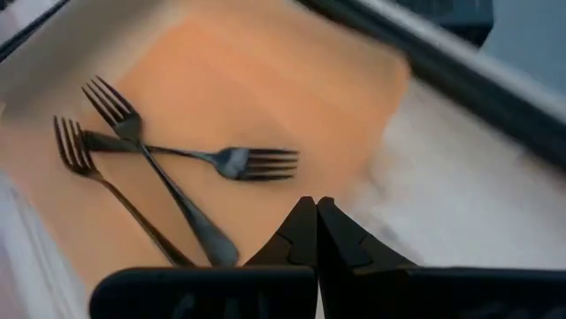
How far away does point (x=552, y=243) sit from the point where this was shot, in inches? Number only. 6.1
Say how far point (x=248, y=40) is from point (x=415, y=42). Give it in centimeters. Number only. 13.7
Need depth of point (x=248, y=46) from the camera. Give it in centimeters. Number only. 25.2
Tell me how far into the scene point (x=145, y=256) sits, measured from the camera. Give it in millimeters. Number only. 202
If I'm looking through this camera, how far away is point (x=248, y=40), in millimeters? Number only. 254
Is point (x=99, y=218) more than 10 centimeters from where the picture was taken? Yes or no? Yes.
